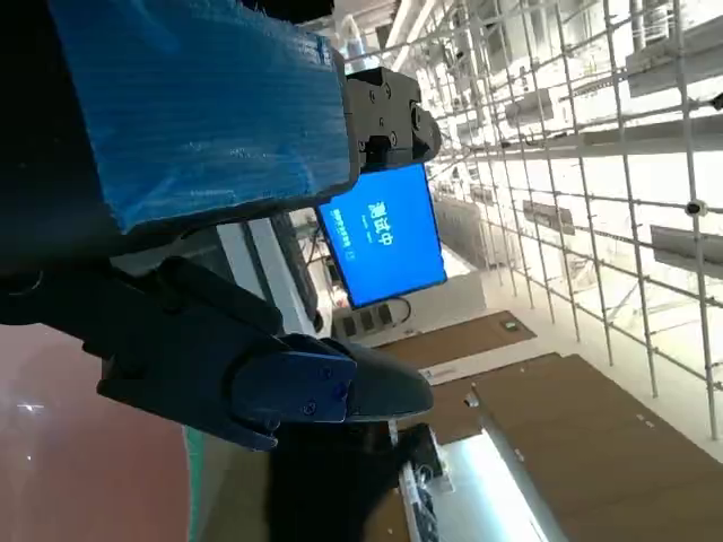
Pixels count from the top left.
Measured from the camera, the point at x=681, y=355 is 2.89 metres away.
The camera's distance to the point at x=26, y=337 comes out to 0.24 metres.
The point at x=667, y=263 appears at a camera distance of 2.82 metres.
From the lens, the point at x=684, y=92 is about 2.31 metres away.
